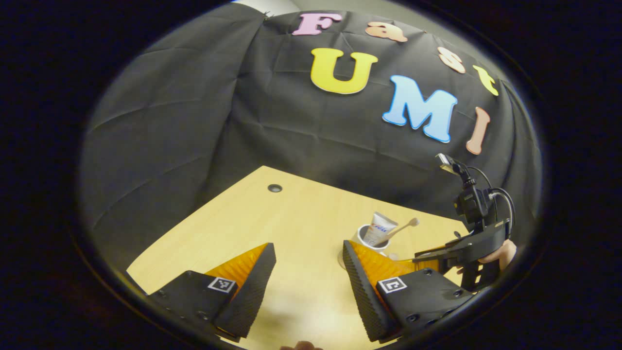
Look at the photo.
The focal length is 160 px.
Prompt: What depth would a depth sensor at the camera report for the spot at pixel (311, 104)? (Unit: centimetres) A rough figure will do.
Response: 79cm.

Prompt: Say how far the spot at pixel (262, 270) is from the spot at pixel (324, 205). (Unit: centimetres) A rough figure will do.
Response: 50cm.

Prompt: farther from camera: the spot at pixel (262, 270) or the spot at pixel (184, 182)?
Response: The spot at pixel (184, 182).

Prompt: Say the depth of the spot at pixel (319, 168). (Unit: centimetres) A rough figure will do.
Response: 88cm.

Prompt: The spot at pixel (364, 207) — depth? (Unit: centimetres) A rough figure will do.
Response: 64cm.

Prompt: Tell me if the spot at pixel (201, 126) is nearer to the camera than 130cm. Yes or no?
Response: Yes.

